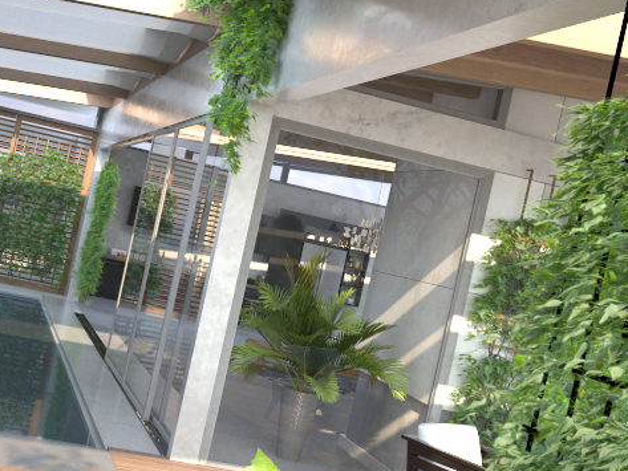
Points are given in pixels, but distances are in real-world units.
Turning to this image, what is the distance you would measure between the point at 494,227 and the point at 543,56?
186 centimetres

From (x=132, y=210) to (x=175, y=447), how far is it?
49.2 feet

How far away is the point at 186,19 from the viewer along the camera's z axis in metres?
9.81

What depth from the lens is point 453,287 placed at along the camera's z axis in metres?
9.22

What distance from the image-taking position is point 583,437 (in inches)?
125

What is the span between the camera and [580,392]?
11.1 ft

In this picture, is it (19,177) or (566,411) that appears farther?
(19,177)

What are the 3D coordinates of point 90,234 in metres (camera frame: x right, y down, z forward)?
(-3.82, -0.02, 20.04)

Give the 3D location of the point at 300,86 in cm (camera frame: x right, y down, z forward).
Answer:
(-8, -92, 730)

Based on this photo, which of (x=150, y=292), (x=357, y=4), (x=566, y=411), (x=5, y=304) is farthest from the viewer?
(x=5, y=304)

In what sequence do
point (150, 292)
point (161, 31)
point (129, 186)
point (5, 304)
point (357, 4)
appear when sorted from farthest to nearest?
point (129, 186), point (5, 304), point (161, 31), point (150, 292), point (357, 4)

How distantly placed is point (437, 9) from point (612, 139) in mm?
1747

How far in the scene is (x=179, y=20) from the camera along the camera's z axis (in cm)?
988

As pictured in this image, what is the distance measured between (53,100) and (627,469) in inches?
763

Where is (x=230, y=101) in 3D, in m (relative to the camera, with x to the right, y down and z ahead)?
(-0.61, -0.98, 8.63)

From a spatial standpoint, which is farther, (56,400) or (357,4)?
(56,400)

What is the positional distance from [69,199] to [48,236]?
2.56ft

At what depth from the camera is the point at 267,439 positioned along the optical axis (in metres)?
8.87

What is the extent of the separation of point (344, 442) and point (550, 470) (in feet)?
19.2

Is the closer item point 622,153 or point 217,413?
point 622,153

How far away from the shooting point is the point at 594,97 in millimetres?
8851

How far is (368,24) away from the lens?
19.8ft

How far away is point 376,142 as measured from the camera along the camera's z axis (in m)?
8.96
